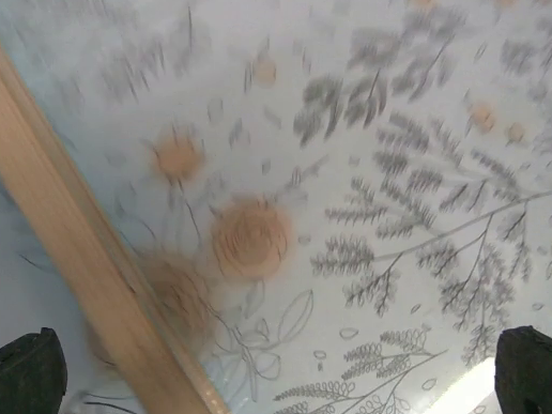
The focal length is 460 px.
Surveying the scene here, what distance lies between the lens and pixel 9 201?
143mm

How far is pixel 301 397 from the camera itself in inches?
6.29

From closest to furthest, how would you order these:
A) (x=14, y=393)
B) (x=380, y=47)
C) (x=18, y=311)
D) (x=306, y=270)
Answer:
(x=14, y=393)
(x=18, y=311)
(x=306, y=270)
(x=380, y=47)

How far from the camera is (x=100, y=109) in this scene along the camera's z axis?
156mm

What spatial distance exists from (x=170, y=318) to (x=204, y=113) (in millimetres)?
72

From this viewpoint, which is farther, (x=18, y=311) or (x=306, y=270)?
(x=306, y=270)

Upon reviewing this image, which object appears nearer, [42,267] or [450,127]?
[42,267]

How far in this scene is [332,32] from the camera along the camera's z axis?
0.620 feet

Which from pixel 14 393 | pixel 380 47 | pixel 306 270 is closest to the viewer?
pixel 14 393

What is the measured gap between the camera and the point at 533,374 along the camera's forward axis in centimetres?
8.2

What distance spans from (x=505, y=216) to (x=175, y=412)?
0.15m

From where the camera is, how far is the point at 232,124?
169 mm

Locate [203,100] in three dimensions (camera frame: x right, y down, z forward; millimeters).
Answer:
(-27, -39, 168)

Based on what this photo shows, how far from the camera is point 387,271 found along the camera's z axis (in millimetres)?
177

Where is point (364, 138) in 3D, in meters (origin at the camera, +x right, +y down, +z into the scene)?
(0.035, -0.027, 0.184)

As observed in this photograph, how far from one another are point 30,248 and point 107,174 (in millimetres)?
33

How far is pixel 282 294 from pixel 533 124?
5.62 inches

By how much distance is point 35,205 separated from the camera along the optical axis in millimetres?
135

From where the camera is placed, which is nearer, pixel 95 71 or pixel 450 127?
pixel 95 71

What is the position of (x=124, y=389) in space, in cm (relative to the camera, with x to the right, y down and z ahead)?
(-4.7, 5.6, 14.4)

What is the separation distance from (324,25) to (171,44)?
64 mm

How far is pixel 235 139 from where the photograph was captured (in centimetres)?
16.9

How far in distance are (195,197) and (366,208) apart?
2.58 inches
